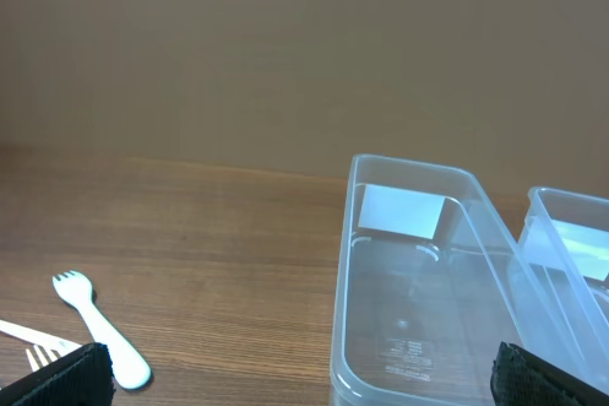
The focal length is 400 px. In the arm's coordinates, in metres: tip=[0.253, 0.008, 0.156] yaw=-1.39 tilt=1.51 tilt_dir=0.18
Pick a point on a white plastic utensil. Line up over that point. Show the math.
White plastic utensil: pixel (71, 282)
Spot straight below the gripper: below the image
Gap right in the image ≈ -0.190 m
Gap up in the image ≈ 0.211 m
Image right, in the arm's axes = (cos(yaw), sin(yaw)) = (cos(-1.39), sin(-1.39)) = (0.180, -0.984)
Image up, in the arm's axes = (-sin(yaw), cos(yaw)) = (0.984, 0.180)
Move = gap right * image right + gap up * image up = -0.190 * (0.180, -0.984) + 0.211 * (0.984, 0.180) = (0.173, 0.225) m
Target = tip + move = (0.253, 0.008) + (0.173, 0.225) = (0.426, 0.233) m
Distance to move = sqrt(0.173^2 + 0.225^2) = 0.284 m
Lined up before the move (within 0.02 m)? 0.284 >= 0.02, so no
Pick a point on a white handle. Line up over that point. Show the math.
White handle: pixel (130, 367)
Spot straight below the gripper: below the image
Gap right in the image ≈ -0.106 m
Gap up in the image ≈ 0.127 m
Image right, in the arm's axes = (cos(yaw), sin(yaw)) = (cos(-1.39), sin(-1.39)) = (0.180, -0.984)
Image up, in the arm's axes = (-sin(yaw), cos(yaw)) = (0.984, 0.180)
Move = gap right * image right + gap up * image up = -0.106 * (0.180, -0.984) + 0.127 * (0.984, 0.180) = (0.106, 0.127) m
Target = tip + move = (0.253, 0.008) + (0.106, 0.127) = (0.359, 0.135) m
Distance to move = sqrt(0.106^2 + 0.127^2) = 0.165 m
Lined up before the move (within 0.02 m)? 0.165 >= 0.02, so no
